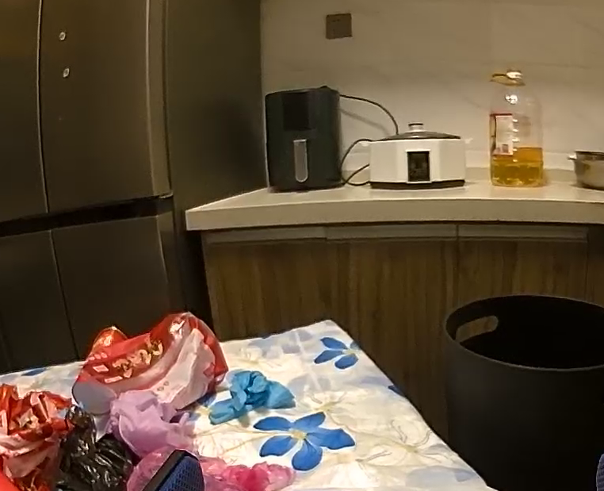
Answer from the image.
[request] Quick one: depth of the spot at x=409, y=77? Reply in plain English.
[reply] That's 149.8 cm.
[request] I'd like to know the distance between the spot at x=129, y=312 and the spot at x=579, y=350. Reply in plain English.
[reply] ~99.2 cm
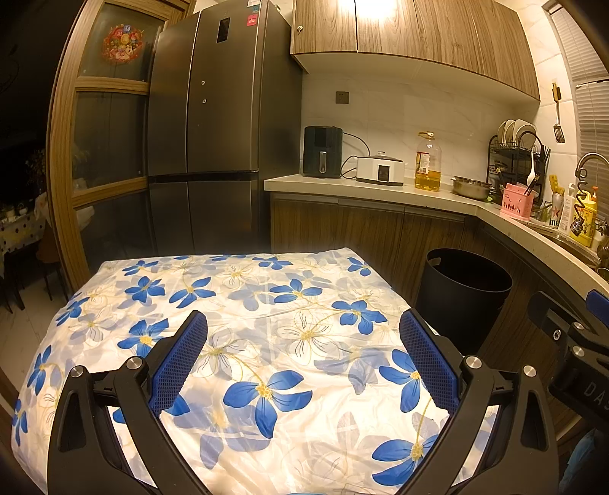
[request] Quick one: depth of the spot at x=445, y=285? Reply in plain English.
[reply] That's 38.6 cm.
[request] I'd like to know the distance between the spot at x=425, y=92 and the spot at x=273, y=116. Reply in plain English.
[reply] ~102.3 cm
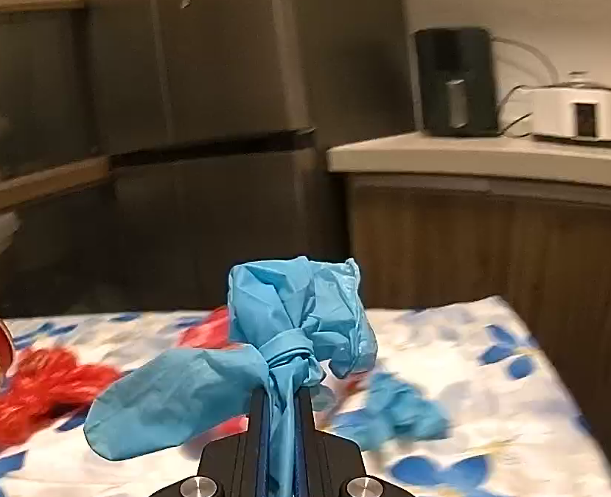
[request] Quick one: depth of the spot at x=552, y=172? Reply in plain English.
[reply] That's 72.5 cm.
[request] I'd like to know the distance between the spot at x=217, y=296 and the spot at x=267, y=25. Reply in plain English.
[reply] ~68.1 cm
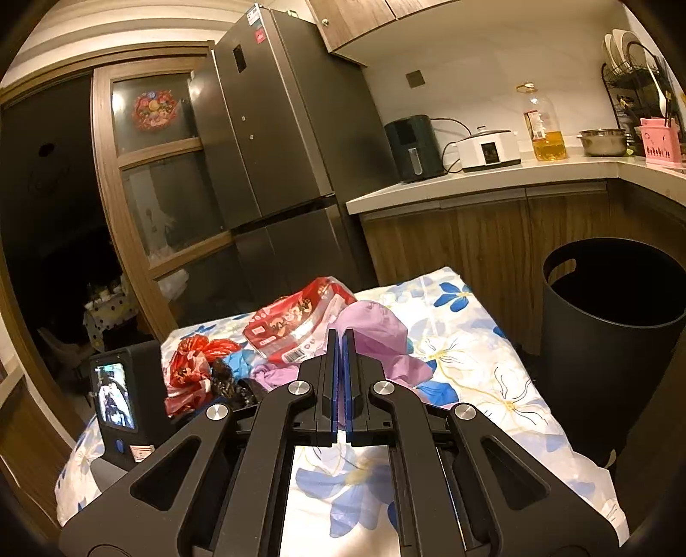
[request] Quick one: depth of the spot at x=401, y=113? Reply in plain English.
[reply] That's 119.3 cm.
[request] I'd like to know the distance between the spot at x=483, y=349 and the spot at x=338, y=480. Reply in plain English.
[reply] ~22.0 cm
